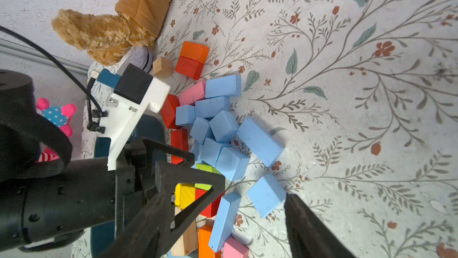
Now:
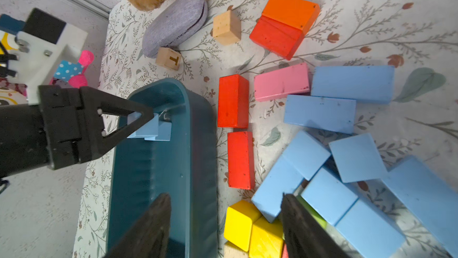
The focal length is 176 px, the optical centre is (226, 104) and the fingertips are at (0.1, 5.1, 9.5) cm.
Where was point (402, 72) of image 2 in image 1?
[244, 74]
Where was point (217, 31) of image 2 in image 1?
[155, 70]
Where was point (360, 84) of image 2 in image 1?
[224, 87]
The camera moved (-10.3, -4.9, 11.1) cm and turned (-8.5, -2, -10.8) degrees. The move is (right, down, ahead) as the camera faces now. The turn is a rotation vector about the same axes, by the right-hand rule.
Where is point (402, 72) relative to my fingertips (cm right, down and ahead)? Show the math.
Match in image 1: (244, 74)
Lens distortion: small
With the camera's turn undone = (244, 74) rotated by (8.5, 2, 10.8) degrees = (259, 51)
Shift in x = 259 − 402 = -143 px
Pixels from centre = 259 − 226 = 33 px
Depth = (focal length × move right − pixels from centre × move ahead) / shift = (176 × (-10.3) − 33 × 11.1) / (-143) = (-1812.8 − 366.3) / (-143) = -2179.1 / (-143) = 15.2 cm
Right of the camera ≈ 15.3 cm
Down from the camera ≈ -2.6 cm
Offset = (right, down, depth) − fingertips = (15.3, -2.6, 15.2) − (0.1, 5.1, 9.5) = (15.2, -7.7, 5.7) cm
Between the fingers? no
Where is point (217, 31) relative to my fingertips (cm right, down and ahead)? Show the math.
Match in image 1: (155, 70)
Lens distortion: small
With the camera's turn undone = (155, 70) rotated by (8.5, 2, 10.8) degrees = (169, 30)
Shift in x = 169 − 217 = -48 px
Pixels from centre = 169 − 226 = -57 px
Depth = (focal length × move right − pixels from centre × move ahead) / shift = (176 × (-10.3) − (-57) × 11.1) / (-48) = (-1812.8 − (-632.7)) / (-48) = -1180.1 / (-48) = 24.6 cm
Right of the camera ≈ -1.3 cm
Down from the camera ≈ -9.6 cm
Offset = (right, down, depth) − fingertips = (-1.3, -9.6, 24.6) − (0.1, 5.1, 9.5) = (-1.4, -14.7, 15.1) cm
Between the fingers? no
